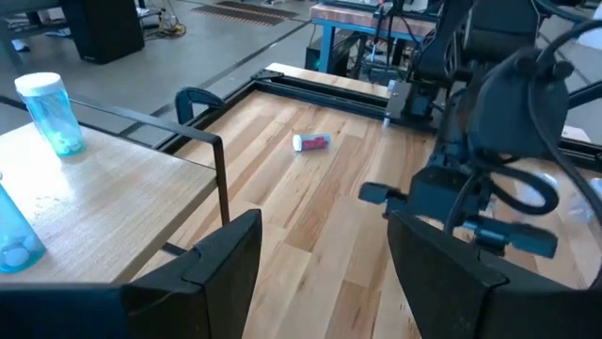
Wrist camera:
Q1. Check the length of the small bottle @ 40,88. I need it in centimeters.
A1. Roughly 6.5cm.

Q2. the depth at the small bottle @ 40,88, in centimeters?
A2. Roughly 21.7cm.

